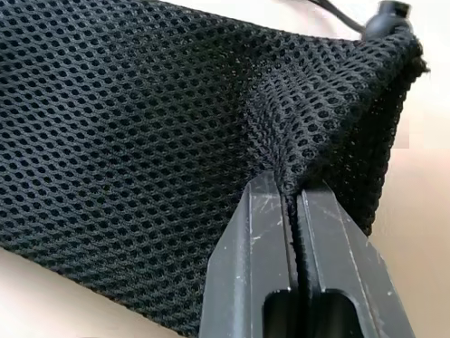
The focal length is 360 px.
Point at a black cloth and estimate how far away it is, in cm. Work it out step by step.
Pixel: (121, 113)
Endpoints: (135, 310), (197, 11)
Size in pixels = sqrt((197 - 135)**2 + (310 - 11)**2) = 305 px
Real size ~ 8.9 cm
Distance from the camera = focal length * real size / size in pixels = 360 * 8.9 / 305 = 10.5 cm
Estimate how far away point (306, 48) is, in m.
0.106
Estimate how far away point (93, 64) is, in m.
0.111
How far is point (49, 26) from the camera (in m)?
0.115
